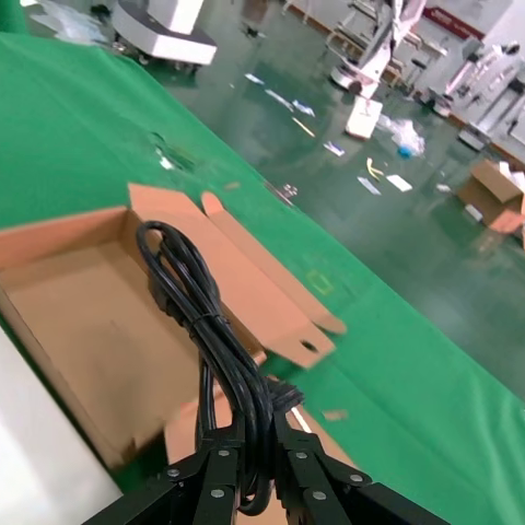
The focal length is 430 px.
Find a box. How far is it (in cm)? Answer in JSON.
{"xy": [503, 205], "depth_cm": 370.5}
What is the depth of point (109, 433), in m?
0.365
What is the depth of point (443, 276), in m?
2.927
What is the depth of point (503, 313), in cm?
295.3
